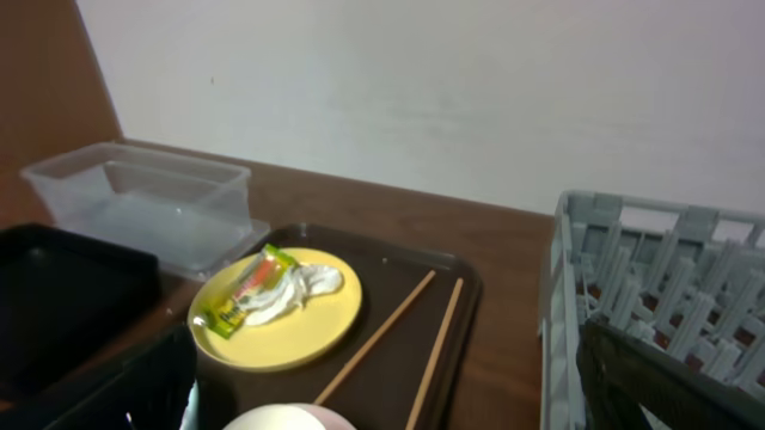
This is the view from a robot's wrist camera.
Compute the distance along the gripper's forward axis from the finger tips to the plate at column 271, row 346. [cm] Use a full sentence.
Looking down the gripper's axis, the fingertips are behind the plate at column 271, row 346 by 23.0 cm.
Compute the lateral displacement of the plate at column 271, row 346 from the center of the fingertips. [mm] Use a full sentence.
In the left-right direction, the plate at column 271, row 346 is displaced from the claw by 111 mm to the left.
